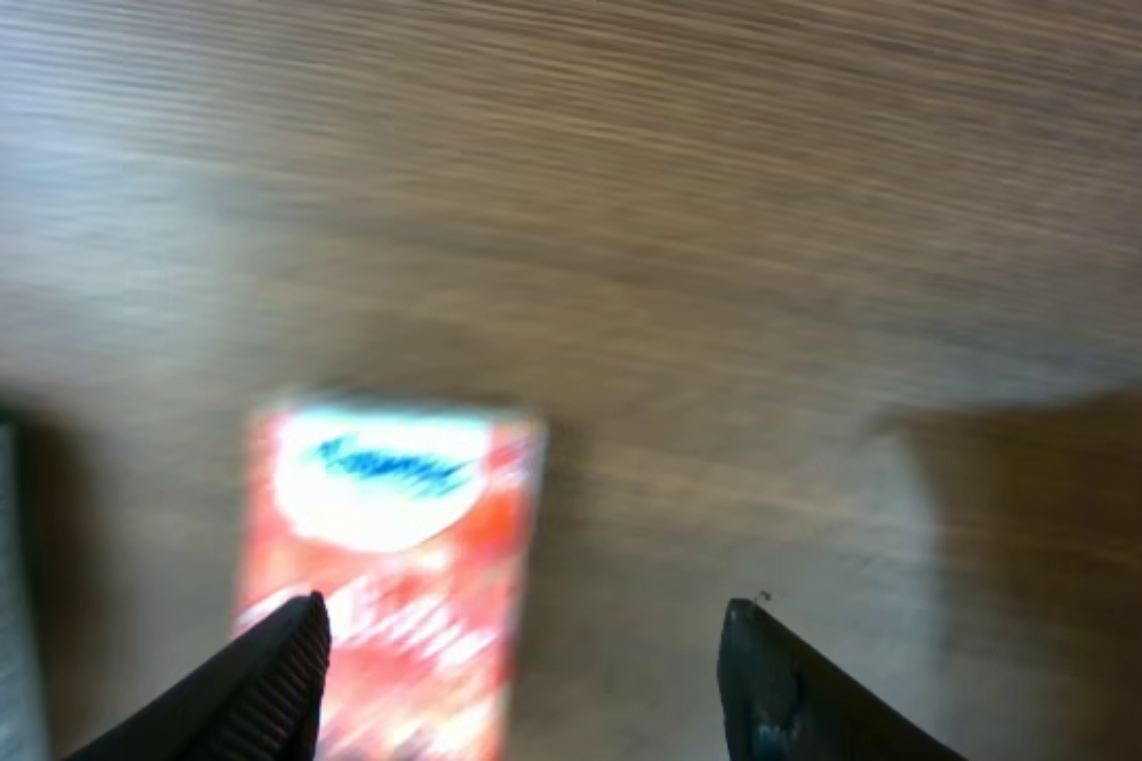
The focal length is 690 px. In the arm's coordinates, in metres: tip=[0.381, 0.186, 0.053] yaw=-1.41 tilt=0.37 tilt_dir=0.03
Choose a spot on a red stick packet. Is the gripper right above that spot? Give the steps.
Red stick packet: pixel (394, 487)
Where the gripper would land: (511, 531)
Gap right in the image ≈ -0.024 m
Gap up in the image ≈ 0.009 m
Image right, in the arm's axes = (cos(yaw), sin(yaw)) = (cos(-1.41), sin(-1.41)) = (0.160, -0.987)
Image up, in the arm's axes = (-sin(yaw), cos(yaw)) = (0.987, 0.160)
Move = gap right · image right + gap up · image up = -0.024 · (0.160, -0.987) + 0.009 · (0.987, 0.160) = (0.005, 0.025) m
Target = tip + move = (0.381, 0.186) + (0.005, 0.025) = (0.386, 0.211) m
Distance to move = √(0.005² + 0.025²) = 0.025 m
Lined up (within 0.02 m)? 0.025 ≥ 0.02, so no
